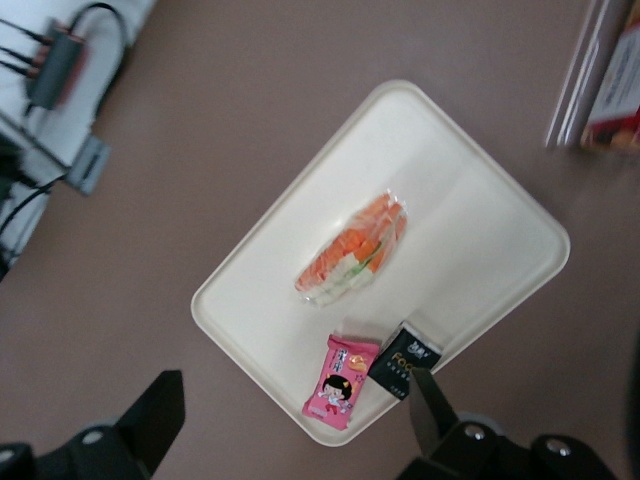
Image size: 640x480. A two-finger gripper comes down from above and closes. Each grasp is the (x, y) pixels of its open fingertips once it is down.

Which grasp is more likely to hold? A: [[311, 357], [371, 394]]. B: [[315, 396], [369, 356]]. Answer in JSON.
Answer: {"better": "A", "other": "too_narrow"}

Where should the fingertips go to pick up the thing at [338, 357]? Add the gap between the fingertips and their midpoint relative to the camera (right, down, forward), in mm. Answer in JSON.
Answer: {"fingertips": [[317, 341], [373, 390]], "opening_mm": 88, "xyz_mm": [25, 149, 458]}

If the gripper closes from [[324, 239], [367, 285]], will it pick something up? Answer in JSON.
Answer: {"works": true}

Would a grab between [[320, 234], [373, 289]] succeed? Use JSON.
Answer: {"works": true}

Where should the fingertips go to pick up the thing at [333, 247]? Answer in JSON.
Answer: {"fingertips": [[317, 234], [375, 290]]}

